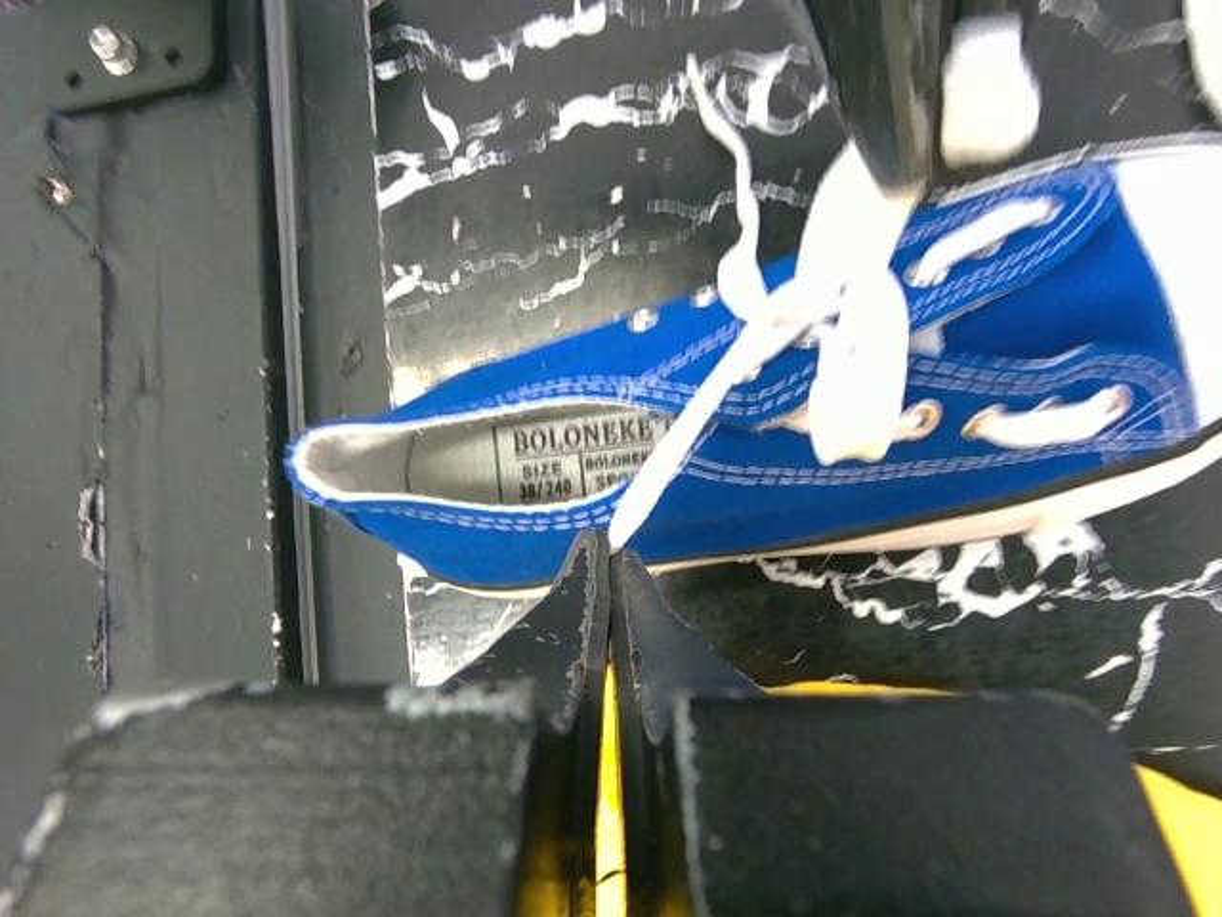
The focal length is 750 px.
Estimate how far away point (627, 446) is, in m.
0.213
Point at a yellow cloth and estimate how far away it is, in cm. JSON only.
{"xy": [1190, 816], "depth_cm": 3.1}
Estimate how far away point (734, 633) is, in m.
0.218
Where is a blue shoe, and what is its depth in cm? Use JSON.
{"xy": [1058, 363], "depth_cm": 16.3}
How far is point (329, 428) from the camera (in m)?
0.161
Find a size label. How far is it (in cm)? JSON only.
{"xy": [558, 459], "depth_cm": 21.4}
